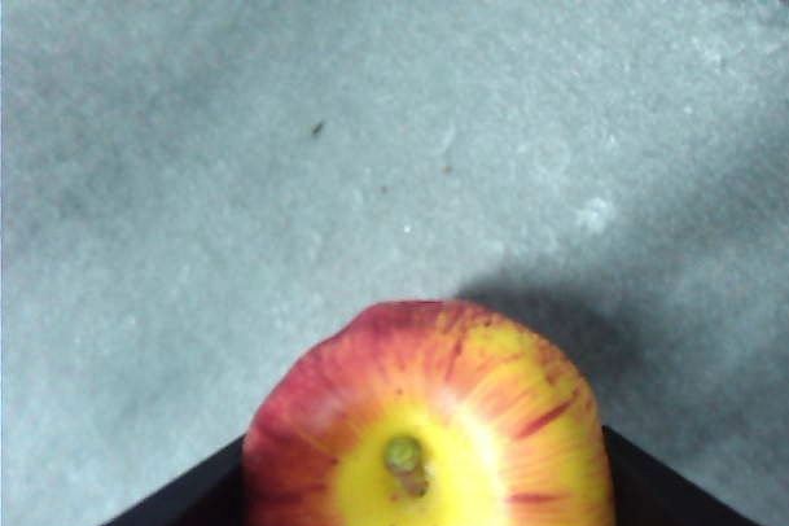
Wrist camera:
The separation between the fingertips and the apple measures 3 cm.
